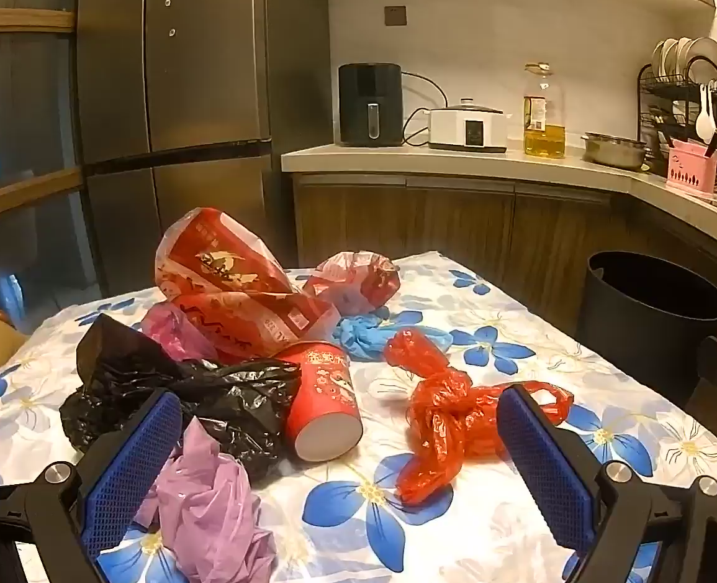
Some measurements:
how far the tall fridge near (190, 41) from the black bag near (190, 396)
Report lengths in cm. Tell me briefly. Answer: ~96.2 centimeters
how far the knotted red bag near (448, 427) from the flowered cloth near (401, 582)
Report lengths in cm. Tell me briefly. Answer: ~11.1 centimeters
how far the red paper cup near (324, 399) from the spot at (384, 242)
Report lengths in cm. Tell me briefly. Answer: ~84.2 centimeters
